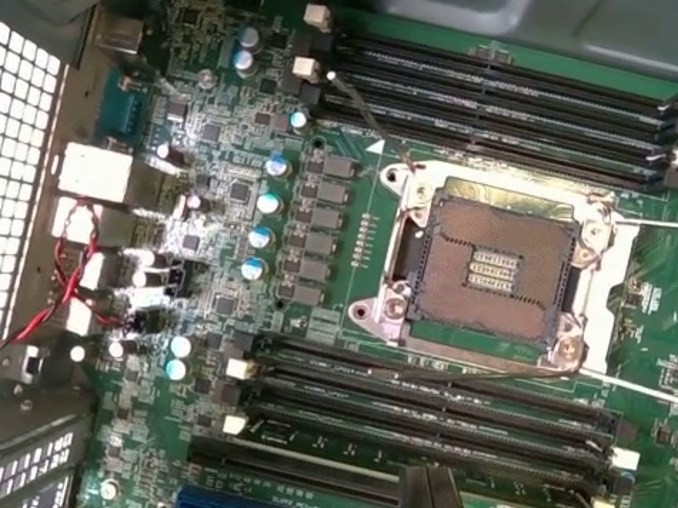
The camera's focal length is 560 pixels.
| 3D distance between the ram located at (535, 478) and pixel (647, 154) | 13.6 centimetres. |
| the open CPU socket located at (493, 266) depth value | 22.2 centimetres. |
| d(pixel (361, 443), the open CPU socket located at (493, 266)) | 8.7 centimetres. |
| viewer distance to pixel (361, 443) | 21.6 centimetres. |
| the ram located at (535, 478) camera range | 21.4 centimetres. |
